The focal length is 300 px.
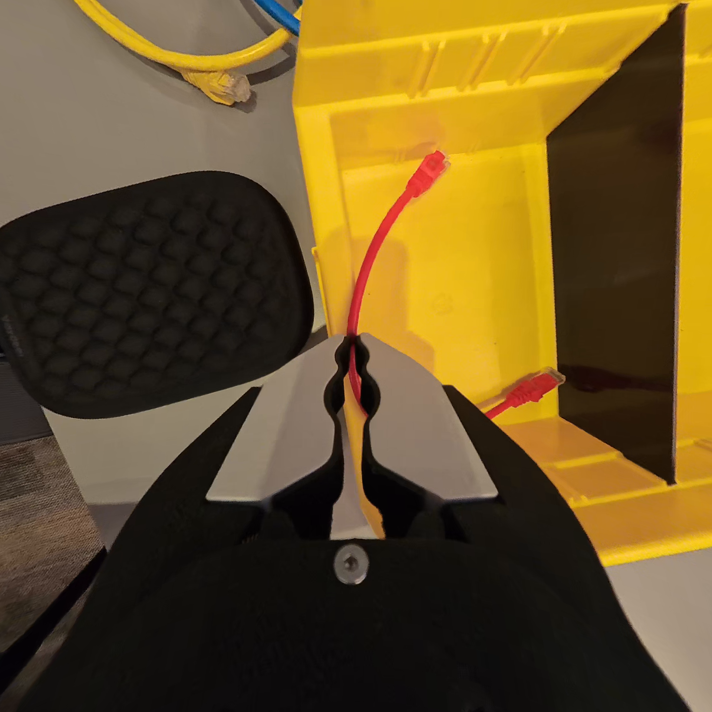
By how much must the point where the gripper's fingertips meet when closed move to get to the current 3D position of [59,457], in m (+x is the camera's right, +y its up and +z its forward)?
(-0.901, -0.315, 0.764)

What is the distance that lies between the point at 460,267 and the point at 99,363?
0.23 m

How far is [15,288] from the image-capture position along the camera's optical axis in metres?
0.17

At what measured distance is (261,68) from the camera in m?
0.18

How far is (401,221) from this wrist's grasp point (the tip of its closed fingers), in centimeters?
9.6

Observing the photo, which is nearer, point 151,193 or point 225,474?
point 225,474

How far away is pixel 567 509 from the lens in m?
0.06

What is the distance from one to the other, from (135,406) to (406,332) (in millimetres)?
177

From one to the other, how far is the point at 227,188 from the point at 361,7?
0.10 meters

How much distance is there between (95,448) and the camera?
7.94 inches

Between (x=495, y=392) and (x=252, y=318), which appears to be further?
(x=495, y=392)

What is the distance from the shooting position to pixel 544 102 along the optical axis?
15.2 cm

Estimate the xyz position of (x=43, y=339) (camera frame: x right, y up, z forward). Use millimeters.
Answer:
(-180, 10, 172)

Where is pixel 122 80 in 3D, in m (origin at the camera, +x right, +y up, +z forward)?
(-0.135, 0.159, 0.172)

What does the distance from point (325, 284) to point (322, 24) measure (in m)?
0.09

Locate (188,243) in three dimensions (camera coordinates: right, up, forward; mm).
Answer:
(-95, 64, 170)

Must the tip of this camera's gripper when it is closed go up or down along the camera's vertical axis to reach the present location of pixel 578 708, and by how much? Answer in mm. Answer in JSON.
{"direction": "down", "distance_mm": 50}

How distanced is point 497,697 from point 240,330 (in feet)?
0.58

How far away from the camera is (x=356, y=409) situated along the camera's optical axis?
0.15 meters

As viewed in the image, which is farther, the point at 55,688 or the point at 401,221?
the point at 401,221

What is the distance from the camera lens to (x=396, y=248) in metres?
0.19

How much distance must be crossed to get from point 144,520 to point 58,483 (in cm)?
127.4

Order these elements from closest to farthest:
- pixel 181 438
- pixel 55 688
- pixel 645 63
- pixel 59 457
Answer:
pixel 55 688, pixel 645 63, pixel 181 438, pixel 59 457

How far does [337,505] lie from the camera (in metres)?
0.22

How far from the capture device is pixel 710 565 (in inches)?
9.68

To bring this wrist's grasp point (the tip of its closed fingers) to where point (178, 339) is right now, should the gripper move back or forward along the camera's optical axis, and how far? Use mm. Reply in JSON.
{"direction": "forward", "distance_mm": 32}

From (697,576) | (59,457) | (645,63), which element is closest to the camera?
(645,63)
